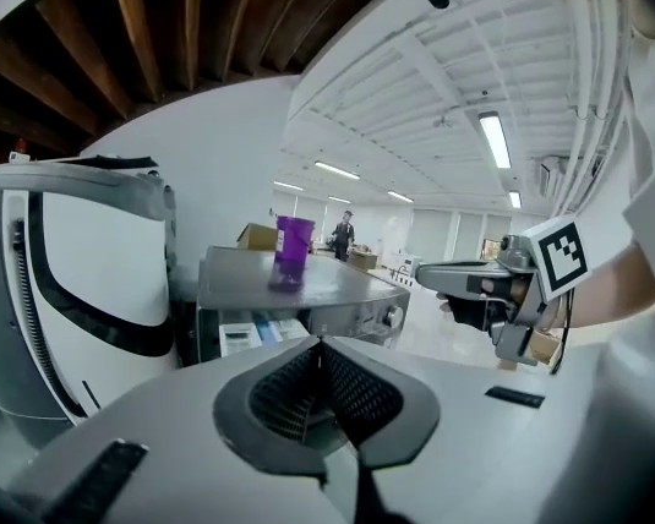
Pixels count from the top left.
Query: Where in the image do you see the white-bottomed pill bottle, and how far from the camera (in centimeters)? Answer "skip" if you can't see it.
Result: skip
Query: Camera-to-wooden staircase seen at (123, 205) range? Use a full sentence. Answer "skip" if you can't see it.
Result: skip
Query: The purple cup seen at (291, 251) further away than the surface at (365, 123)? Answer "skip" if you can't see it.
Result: no
